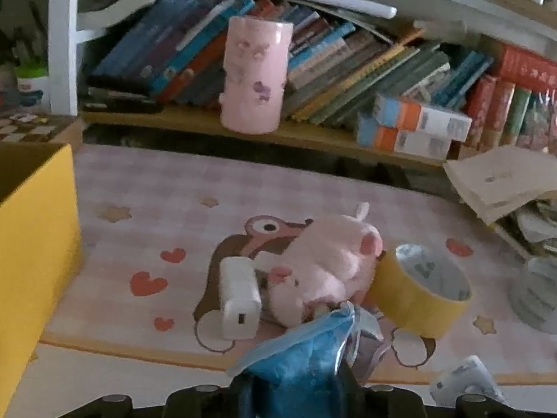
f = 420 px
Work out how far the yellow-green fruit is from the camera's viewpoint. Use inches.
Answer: I don't see any yellow-green fruit in this image.
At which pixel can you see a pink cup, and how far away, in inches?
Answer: (254,75), 20.4 in
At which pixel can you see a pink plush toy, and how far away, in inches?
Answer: (323,261), 12.7 in
